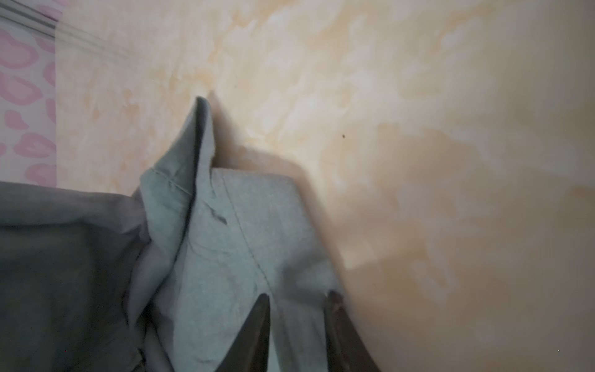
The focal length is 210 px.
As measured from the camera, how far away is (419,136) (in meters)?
0.078

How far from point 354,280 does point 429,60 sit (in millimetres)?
86

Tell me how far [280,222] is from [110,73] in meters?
0.311

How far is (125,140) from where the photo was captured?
23.4 centimetres

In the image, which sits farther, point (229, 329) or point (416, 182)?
point (229, 329)

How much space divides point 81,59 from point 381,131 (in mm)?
484

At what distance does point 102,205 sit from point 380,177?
19.3 centimetres

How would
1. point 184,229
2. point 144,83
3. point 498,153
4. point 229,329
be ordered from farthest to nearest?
point 144,83 → point 184,229 → point 229,329 → point 498,153

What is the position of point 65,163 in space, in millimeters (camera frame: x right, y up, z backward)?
(-439, 43, -396)

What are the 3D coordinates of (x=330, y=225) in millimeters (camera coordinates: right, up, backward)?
(16, -17, -98)

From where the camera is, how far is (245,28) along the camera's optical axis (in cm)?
12.9

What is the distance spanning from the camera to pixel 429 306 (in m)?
0.077

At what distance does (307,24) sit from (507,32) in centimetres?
7.8

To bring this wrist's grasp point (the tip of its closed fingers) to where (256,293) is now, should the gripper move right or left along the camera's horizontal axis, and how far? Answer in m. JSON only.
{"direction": "left", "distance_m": 0.020}

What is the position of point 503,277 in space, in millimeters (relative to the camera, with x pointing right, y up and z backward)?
(66, -27, -66)

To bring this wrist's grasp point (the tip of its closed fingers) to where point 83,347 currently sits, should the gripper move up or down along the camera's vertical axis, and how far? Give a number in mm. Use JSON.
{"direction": "down", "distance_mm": 57}

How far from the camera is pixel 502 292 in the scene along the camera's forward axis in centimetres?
6.6

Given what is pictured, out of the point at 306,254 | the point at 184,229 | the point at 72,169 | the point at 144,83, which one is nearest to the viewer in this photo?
the point at 306,254

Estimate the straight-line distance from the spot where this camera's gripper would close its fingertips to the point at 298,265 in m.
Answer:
0.017

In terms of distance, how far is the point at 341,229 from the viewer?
9.5 cm

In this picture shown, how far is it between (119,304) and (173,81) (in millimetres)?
176

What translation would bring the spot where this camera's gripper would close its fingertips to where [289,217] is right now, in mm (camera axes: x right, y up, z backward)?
(-2, 37, -9)

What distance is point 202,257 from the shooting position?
13.4 cm

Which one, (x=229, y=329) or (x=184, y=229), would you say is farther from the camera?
(x=184, y=229)

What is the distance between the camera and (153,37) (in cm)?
19.6

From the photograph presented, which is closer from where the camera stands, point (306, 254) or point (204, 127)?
point (306, 254)

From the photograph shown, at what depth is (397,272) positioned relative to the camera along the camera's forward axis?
0.271 ft
